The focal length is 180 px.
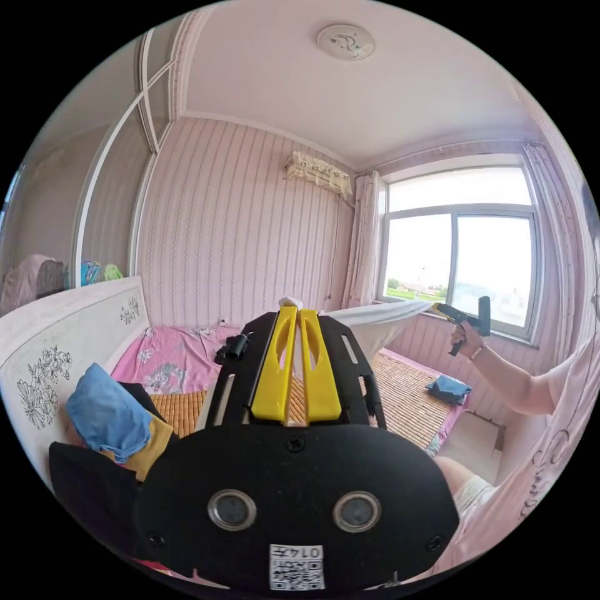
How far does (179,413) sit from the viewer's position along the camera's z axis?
662 millimetres

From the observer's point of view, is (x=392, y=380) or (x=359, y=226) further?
(x=359, y=226)

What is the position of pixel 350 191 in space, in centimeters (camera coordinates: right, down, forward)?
(78.5, -185.8, 244.2)

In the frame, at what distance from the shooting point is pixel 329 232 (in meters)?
2.494

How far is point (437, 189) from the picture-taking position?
1854 millimetres

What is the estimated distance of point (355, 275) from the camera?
2.654 metres

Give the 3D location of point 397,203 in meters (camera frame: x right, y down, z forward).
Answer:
(1.624, -1.753, 2.446)

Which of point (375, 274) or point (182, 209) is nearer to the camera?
point (182, 209)

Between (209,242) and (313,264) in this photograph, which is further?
(313,264)

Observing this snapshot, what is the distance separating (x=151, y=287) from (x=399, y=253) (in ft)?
10.894

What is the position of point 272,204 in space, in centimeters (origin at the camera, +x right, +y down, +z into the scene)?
(-36.5, -125.4, 195.0)

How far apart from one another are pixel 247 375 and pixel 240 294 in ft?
6.877

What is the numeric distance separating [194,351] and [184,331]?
1.606ft

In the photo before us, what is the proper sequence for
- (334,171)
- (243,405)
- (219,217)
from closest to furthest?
(243,405), (219,217), (334,171)

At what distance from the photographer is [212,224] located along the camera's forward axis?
5.449ft

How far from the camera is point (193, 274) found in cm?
169.5

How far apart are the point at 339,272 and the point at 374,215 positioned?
42.20 inches

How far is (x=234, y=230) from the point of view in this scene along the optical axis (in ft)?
5.935

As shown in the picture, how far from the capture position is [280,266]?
2.207 metres

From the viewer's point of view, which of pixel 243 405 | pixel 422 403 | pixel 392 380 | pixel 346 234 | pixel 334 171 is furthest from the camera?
pixel 346 234

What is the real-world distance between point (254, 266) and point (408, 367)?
199.1cm

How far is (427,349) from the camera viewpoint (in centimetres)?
185.8

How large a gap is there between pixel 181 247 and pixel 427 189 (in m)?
3.501
